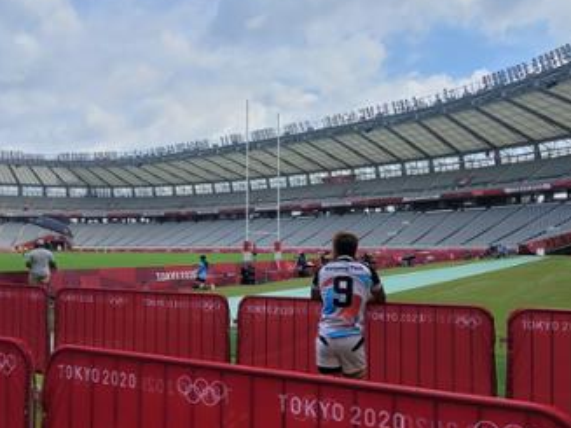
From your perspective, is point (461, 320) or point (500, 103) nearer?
point (461, 320)

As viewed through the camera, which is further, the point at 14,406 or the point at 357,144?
the point at 357,144

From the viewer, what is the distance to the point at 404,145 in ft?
226

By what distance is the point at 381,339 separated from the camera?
7363 millimetres

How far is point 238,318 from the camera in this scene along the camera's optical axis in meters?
8.17

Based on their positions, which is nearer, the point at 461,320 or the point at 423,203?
the point at 461,320

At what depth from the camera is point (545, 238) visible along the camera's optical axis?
53.2 m

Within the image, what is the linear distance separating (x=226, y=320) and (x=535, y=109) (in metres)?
52.1

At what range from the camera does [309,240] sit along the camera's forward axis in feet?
249

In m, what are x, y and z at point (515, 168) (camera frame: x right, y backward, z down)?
(24.92, -66.13, -4.87)

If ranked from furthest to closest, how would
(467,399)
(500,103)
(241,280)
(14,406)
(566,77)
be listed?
(500,103), (566,77), (241,280), (14,406), (467,399)

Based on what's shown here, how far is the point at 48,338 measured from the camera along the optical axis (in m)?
8.98

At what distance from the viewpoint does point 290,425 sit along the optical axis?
3111 mm

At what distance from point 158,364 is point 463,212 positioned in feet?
227

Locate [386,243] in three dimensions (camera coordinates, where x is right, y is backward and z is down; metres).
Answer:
(11.40, -67.93, 3.42)

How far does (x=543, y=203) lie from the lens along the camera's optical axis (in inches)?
2459

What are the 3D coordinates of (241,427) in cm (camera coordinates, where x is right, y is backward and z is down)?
(-24, -322, 118)

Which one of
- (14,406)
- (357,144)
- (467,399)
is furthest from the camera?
(357,144)

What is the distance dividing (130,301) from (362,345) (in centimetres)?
478

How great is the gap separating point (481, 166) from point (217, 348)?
66776mm

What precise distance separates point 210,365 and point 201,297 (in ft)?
17.1

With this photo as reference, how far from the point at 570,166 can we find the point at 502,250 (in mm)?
18275

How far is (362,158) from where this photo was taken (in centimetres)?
7528
